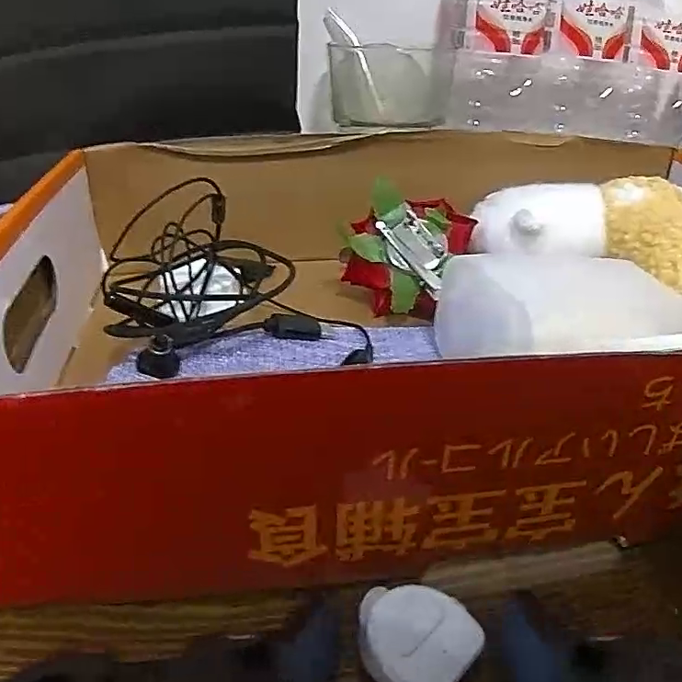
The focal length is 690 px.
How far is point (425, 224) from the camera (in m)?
0.295
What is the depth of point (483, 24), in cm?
38.8
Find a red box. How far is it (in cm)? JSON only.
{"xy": [262, 483], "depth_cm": 14.7}
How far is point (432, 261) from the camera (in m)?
0.289
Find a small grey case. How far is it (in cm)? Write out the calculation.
Position in the image: (420, 645)
Edge pixels: (362, 600), (462, 677)
Size in the image = √((462 - 362)² + (677 - 600)²) = 126 px
Actual size ≈ 3.0 cm
Depth = focal length × actual size / size in the image = 690 × 3.0 / 126 = 16.4 cm
